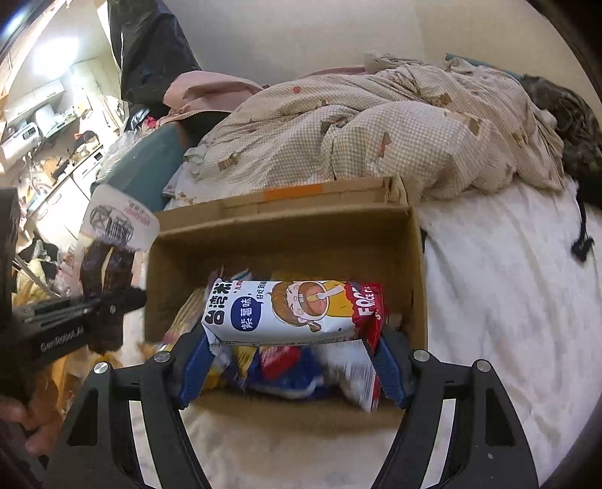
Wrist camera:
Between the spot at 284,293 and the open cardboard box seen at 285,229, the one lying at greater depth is the open cardboard box seen at 285,229.
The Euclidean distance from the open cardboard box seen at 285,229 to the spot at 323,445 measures 23.8 cm.
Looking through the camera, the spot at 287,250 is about 28.5 cm away.
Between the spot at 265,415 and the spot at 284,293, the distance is 15.5 cm.
